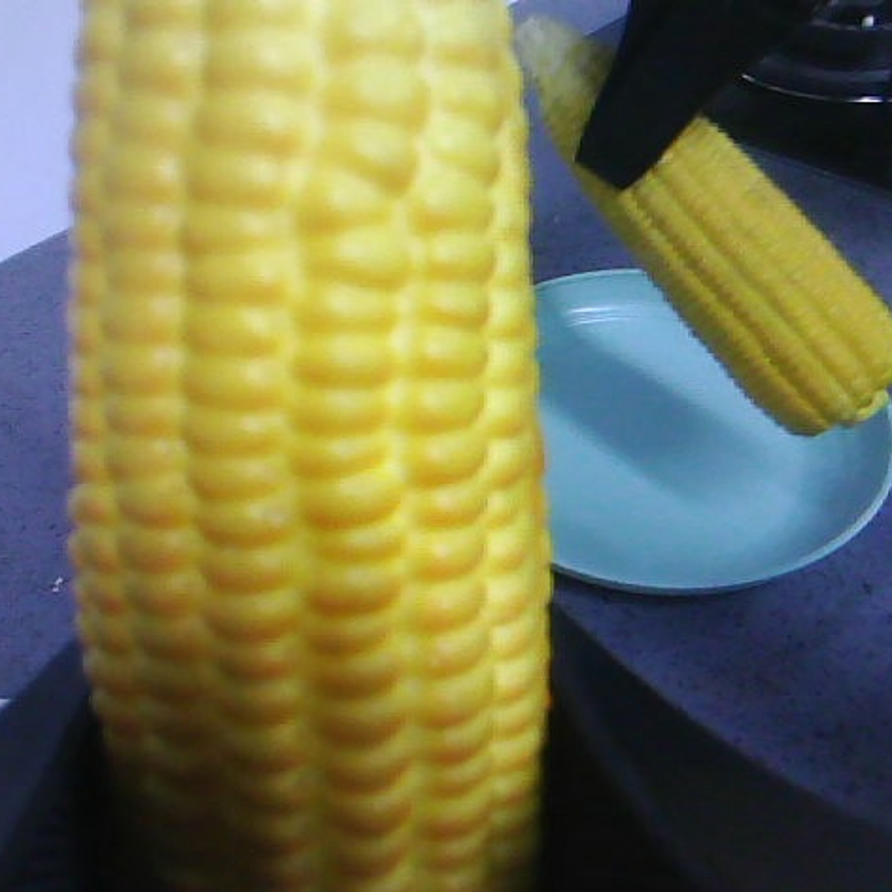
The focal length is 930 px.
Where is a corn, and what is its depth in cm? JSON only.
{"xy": [312, 543], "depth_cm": 7.6}
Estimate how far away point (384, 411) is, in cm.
7.5
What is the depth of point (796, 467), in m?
0.404
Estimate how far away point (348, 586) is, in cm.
7.7
